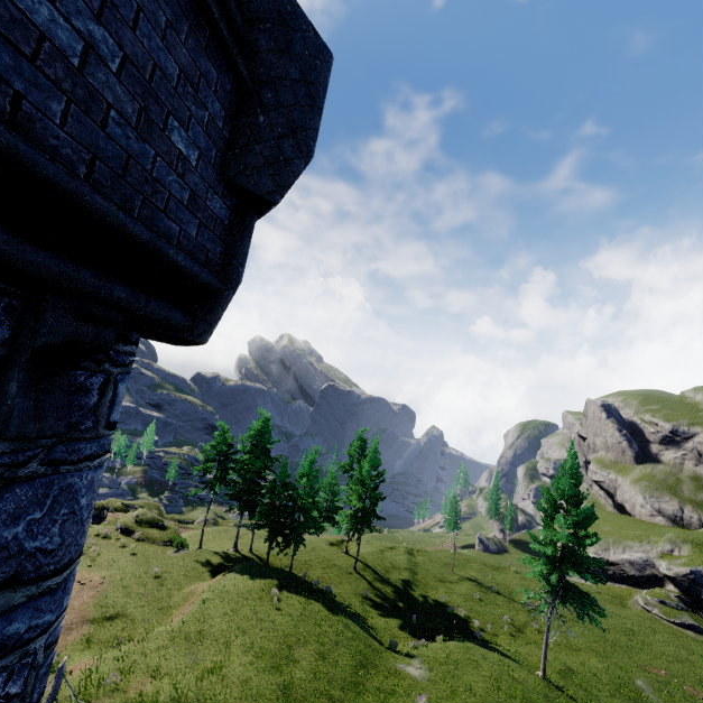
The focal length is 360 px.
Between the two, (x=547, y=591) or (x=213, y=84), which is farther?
(x=547, y=591)

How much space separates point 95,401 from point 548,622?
3145cm

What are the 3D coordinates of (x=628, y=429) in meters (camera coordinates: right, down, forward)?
(53.88, 15.24, 69.91)

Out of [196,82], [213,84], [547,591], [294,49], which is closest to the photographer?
[196,82]

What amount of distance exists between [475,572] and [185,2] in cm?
5052

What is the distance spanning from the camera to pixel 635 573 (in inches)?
1746

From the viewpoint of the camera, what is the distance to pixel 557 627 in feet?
106

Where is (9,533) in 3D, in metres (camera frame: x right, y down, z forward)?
(-2.12, 1.12, 2.23)

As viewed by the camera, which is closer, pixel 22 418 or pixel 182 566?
pixel 22 418

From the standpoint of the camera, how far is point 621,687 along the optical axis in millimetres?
25534

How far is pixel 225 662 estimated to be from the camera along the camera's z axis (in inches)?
726

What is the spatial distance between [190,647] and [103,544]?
60.1 ft

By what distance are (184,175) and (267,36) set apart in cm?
173

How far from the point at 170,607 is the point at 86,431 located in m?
29.3

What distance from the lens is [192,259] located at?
2763 millimetres

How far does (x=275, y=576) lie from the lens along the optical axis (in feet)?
91.2

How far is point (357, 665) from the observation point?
1973 centimetres

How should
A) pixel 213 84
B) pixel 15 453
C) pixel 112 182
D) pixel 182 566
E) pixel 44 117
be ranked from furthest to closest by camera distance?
1. pixel 182 566
2. pixel 213 84
3. pixel 15 453
4. pixel 112 182
5. pixel 44 117

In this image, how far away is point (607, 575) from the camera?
153 feet

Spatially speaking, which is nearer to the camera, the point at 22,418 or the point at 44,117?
the point at 44,117

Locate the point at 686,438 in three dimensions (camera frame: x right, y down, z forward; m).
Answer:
(56.66, 14.75, 60.72)

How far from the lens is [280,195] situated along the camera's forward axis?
3251mm

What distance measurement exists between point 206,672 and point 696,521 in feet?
222
